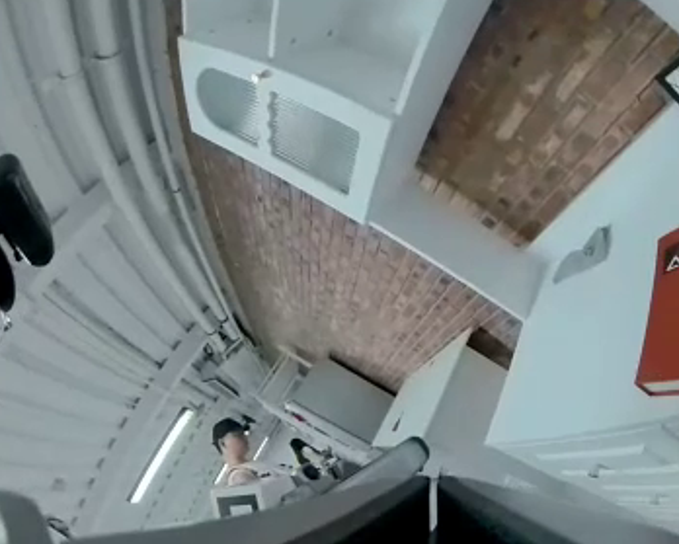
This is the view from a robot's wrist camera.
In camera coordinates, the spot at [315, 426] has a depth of 254.8 cm.
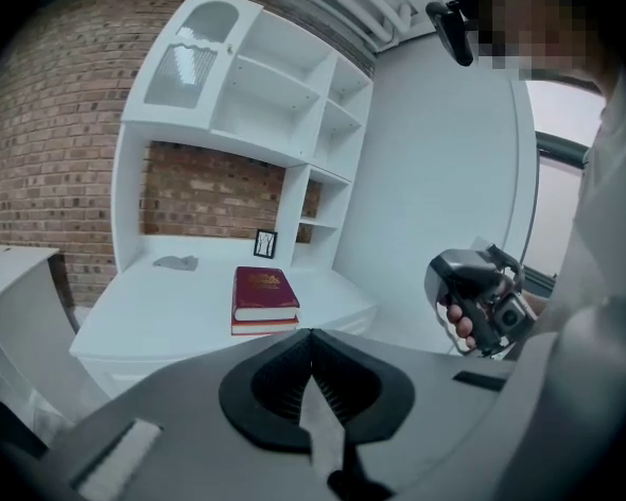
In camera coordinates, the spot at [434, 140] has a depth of 68.2 cm.
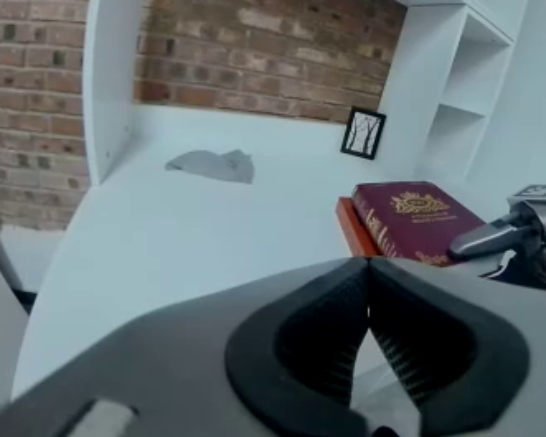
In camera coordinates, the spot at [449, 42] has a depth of 37.0 cm.
